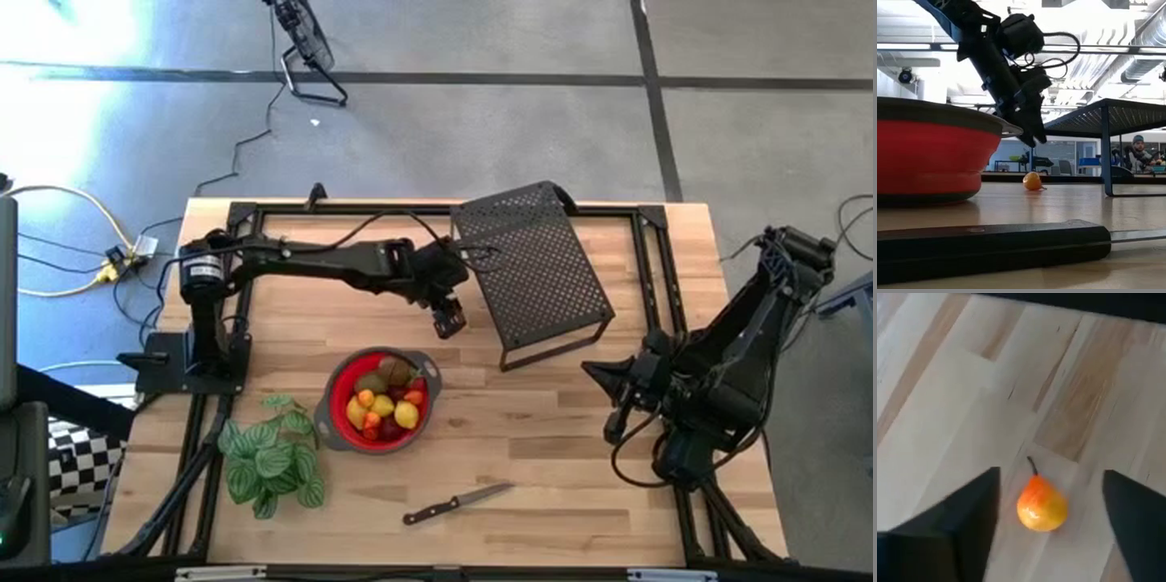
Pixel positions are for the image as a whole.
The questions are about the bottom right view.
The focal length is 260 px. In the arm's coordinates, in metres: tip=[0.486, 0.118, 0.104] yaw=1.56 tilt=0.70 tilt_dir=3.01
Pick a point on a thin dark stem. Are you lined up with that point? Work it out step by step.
Thin dark stem: at (1033, 466)
Spot straight below the gripper: (1038, 501)
Gap right in the picture ≈ -0.002 m
Gap up in the picture ≈ 0.027 m
Picture right, in the arm's axes = (cos(yaw), sin(yaw)) = (cos(1.56), sin(1.56)) = (0.011, 1.000)
Picture up, in the arm's axes = (-sin(yaw), cos(yaw)) = (-1.000, 0.011)
Move = gap right × picture right + gap up × picture up = -0.002 × (0.011, 1.000) + 0.027 × (-1.000, 0.011) = (-0.027, -0.002) m
Goal = tip + move = (0.486, 0.118) + (-0.027, -0.002) = (0.459, 0.116) m
Distance to move = √((-0.027)² + (-0.002)²) = 0.027 m
Lined up (within 0.02 m)? 0.027 ≥ 0.02, so no
